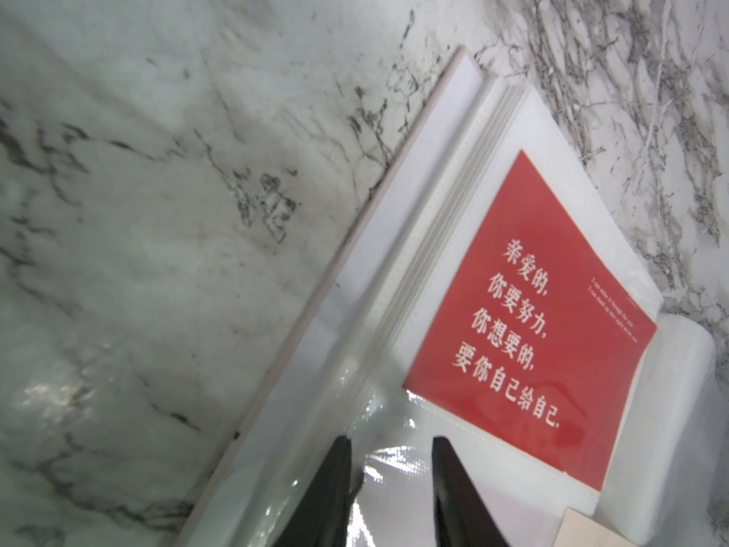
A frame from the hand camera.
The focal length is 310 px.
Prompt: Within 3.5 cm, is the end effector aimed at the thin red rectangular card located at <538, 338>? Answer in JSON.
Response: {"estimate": false}

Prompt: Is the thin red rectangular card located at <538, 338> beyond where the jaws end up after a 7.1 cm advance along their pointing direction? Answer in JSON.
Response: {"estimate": false}

